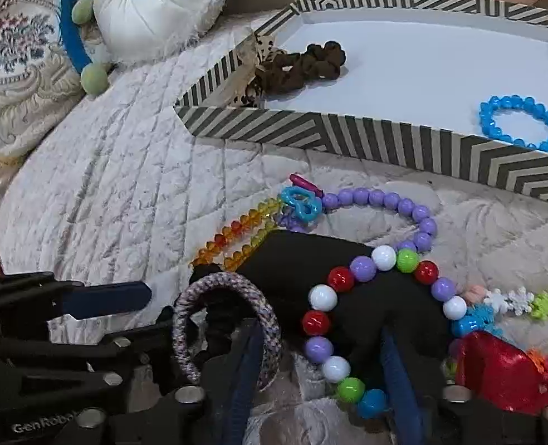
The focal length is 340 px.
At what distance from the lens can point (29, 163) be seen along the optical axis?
1.754 feet

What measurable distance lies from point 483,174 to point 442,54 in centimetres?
15.7

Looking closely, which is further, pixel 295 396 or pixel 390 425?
pixel 295 396

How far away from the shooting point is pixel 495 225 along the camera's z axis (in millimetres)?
150

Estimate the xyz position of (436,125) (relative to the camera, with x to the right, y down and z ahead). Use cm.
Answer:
(10.6, -6.6, 20.3)

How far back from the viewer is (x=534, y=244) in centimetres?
13.5

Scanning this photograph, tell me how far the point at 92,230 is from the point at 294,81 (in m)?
0.218

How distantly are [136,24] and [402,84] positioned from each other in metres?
0.468

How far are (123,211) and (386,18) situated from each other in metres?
0.330

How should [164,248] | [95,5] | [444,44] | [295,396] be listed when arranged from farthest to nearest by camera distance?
[95,5] → [444,44] → [164,248] → [295,396]

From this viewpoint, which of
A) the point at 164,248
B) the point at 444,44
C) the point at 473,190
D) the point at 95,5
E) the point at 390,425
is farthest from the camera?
the point at 95,5

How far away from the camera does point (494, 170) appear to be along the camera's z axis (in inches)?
5.94

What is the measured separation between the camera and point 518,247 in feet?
0.453

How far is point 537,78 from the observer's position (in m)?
0.196

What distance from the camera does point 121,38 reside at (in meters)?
0.516

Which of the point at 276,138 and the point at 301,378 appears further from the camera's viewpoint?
the point at 276,138

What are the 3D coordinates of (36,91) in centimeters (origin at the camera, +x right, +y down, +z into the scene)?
(-49.3, -27.0, 54.3)

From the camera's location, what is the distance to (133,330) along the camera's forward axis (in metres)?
0.143

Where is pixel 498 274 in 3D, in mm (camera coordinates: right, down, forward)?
(104, 24, 135)

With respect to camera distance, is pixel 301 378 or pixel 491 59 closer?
pixel 301 378

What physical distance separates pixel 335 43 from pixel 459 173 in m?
0.174

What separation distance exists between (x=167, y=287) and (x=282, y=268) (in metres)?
0.094

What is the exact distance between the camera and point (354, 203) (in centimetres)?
19.2
